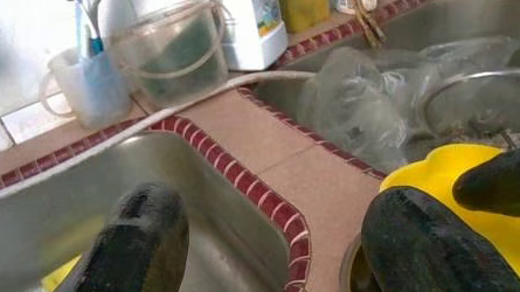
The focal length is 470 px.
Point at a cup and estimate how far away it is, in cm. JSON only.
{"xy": [90, 82], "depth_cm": 50.3}
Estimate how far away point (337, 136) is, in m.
0.565
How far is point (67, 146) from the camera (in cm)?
51.8
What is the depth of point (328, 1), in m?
0.668
